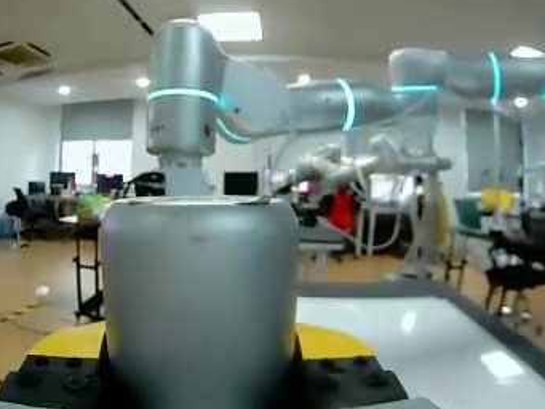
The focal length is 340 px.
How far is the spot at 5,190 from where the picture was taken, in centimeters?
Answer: Around 406 cm
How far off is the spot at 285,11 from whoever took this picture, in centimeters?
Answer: Around 283 cm
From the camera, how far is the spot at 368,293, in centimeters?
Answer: Around 79 cm
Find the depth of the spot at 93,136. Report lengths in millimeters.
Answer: Around 4921 mm
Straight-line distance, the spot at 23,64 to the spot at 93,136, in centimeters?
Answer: Around 183 cm
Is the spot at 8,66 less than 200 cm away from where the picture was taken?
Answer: No
